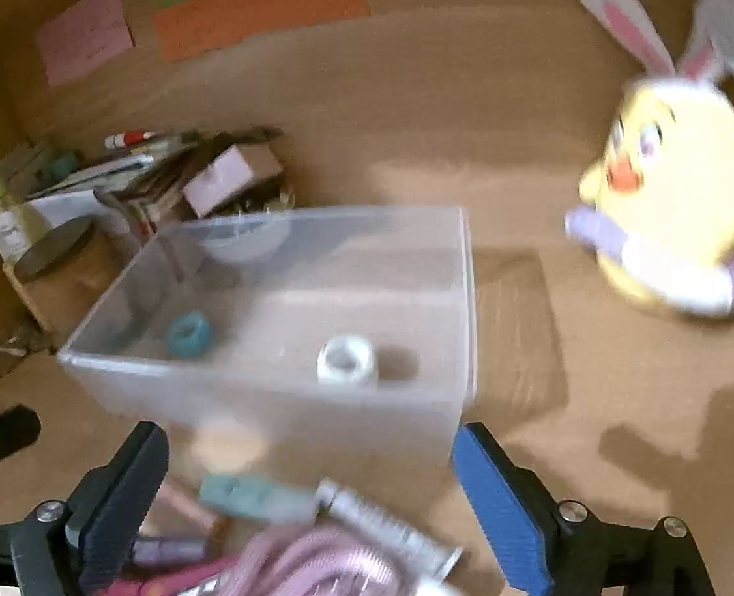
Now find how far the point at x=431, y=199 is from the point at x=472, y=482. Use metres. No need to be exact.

0.33

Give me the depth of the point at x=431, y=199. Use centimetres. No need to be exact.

39

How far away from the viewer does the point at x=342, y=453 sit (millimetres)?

225

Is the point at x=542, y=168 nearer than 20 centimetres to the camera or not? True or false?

False

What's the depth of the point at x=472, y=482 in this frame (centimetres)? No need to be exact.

10

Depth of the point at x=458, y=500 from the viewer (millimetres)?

194

